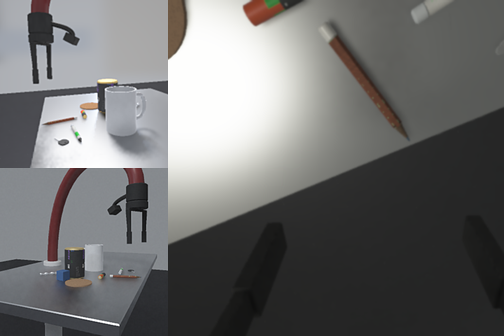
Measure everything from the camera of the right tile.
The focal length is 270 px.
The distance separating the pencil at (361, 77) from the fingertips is 5.3 in.
